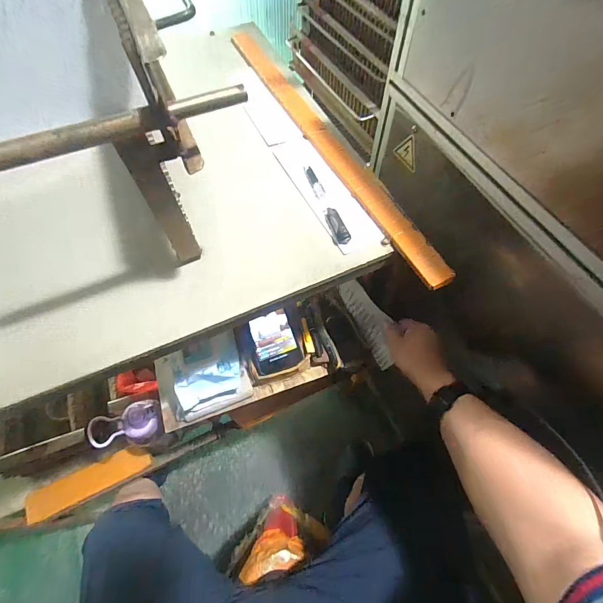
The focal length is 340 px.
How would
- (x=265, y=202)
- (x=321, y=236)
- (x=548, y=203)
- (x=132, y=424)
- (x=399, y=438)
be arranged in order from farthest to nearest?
(x=399, y=438), (x=132, y=424), (x=265, y=202), (x=321, y=236), (x=548, y=203)

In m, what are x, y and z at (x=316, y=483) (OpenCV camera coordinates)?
(0.046, 0.563, 1.037)

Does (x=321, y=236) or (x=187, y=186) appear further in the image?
(x=187, y=186)

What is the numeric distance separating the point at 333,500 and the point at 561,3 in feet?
3.673

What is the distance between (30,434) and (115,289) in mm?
627

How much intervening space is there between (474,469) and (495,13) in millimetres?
424

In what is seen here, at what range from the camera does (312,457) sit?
1.065m

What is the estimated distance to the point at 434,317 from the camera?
53.5cm

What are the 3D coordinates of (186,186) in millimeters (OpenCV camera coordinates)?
(-160, -161, 468)

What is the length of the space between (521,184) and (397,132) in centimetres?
20.0

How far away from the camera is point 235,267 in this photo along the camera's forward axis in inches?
15.69

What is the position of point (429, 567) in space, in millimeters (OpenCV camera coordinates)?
(312, 649, 819)

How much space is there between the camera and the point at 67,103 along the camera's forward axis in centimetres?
47.5

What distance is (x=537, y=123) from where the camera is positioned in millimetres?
286

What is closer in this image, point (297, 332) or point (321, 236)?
point (321, 236)

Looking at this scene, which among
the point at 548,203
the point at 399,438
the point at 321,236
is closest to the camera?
the point at 548,203

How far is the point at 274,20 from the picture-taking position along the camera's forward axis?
2.486 feet

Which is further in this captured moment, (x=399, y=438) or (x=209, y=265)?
(x=399, y=438)

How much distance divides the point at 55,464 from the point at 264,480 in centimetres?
55.7

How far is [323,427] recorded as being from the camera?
108.6cm

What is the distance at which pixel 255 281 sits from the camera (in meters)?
0.389

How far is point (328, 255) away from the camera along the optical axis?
0.397 m

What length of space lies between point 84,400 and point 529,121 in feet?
2.895
